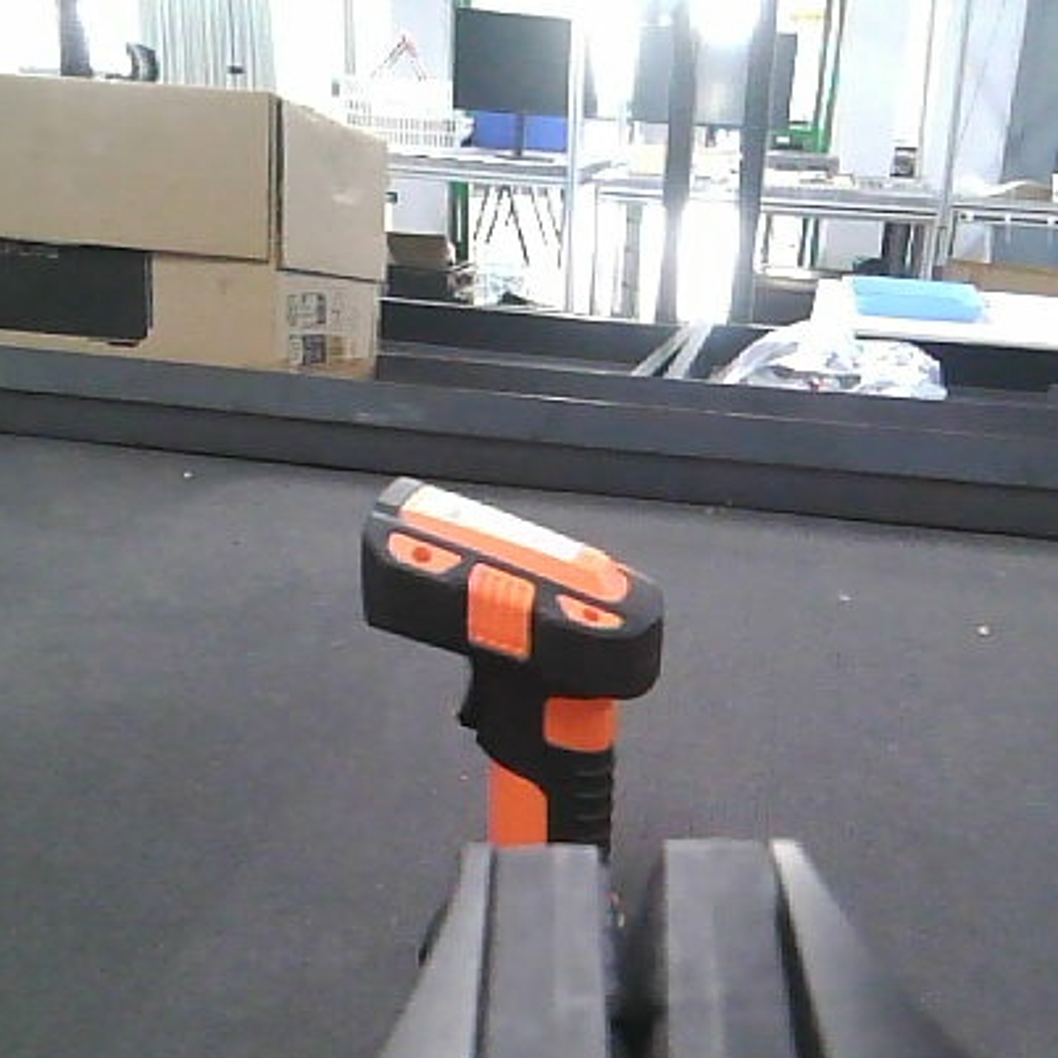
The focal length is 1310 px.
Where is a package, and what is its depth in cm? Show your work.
Pixel: (156, 222)
Edge pixels: (69, 348), (92, 83)
Size in pixels = √((92 - 69)² + (348 - 83)²) = 266 px
Actual size ≈ 21.6 cm
Depth = focal length × actual size / size in pixels = 1310 × 21.6 / 266 = 106.4 cm
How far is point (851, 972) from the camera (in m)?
0.096
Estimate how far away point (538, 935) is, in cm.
10.0
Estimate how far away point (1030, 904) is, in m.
0.559
